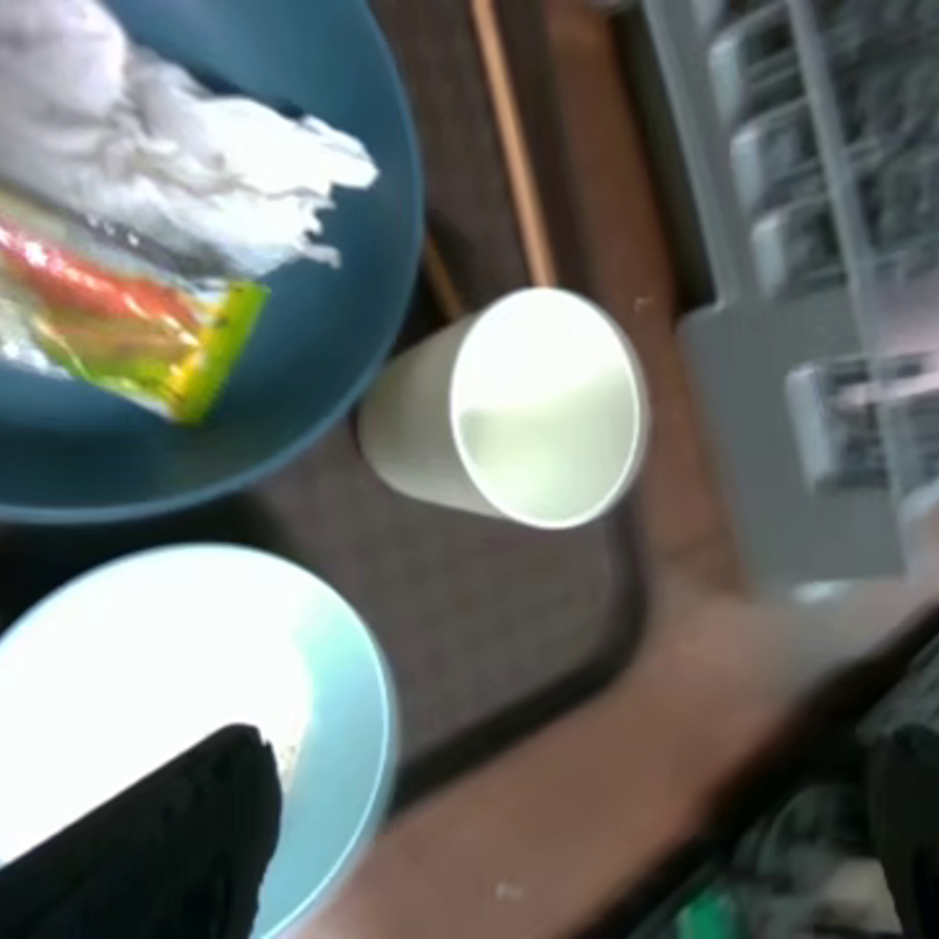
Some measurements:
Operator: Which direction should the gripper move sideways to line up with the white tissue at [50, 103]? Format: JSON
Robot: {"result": "left"}
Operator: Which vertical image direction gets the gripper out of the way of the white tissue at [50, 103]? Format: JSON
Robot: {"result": "down"}
